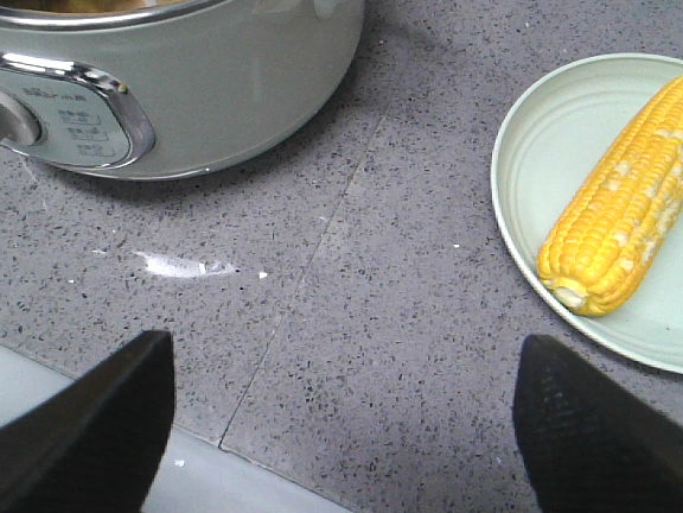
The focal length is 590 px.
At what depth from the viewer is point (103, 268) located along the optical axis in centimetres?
33.2

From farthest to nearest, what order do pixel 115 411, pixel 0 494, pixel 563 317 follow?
pixel 563 317, pixel 115 411, pixel 0 494

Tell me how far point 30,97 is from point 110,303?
11.9 cm

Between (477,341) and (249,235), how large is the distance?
0.140 metres

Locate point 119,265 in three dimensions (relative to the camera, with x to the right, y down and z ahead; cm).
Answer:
(-12.4, 0.5, 33.3)

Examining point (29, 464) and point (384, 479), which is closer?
point (29, 464)

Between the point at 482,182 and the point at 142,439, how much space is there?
287 millimetres

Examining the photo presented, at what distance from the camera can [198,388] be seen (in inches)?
12.08

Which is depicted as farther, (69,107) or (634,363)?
(634,363)

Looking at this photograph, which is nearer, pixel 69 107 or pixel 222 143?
pixel 69 107

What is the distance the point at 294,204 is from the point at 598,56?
0.676 ft

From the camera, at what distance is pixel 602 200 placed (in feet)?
0.957

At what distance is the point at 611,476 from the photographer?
0.083m

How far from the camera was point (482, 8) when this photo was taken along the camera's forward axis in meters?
0.406

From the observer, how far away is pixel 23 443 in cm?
7.7

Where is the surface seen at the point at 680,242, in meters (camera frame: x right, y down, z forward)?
(0.190, -0.008, 0.327)

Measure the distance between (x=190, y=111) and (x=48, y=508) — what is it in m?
0.225

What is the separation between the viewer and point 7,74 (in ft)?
0.791

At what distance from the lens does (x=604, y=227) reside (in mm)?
284

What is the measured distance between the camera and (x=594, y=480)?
89mm

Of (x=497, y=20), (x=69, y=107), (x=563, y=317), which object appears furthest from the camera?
(x=497, y=20)

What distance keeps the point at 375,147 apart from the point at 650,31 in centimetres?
21.5

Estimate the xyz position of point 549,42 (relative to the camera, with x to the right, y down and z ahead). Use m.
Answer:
(0.143, -0.147, 0.394)
